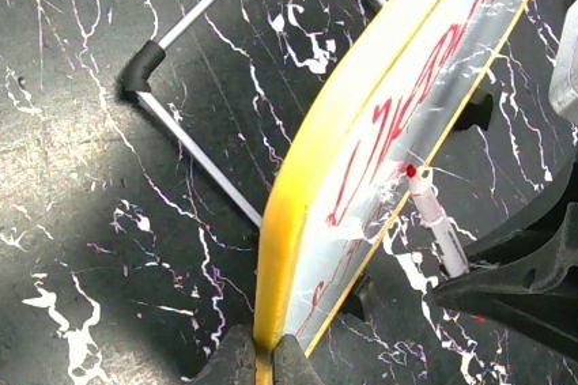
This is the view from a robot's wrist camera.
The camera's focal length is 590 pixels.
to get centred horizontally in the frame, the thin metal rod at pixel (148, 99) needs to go right.
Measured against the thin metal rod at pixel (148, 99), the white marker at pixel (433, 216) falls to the right in the image.
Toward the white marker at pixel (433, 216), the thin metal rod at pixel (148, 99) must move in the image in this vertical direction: down.
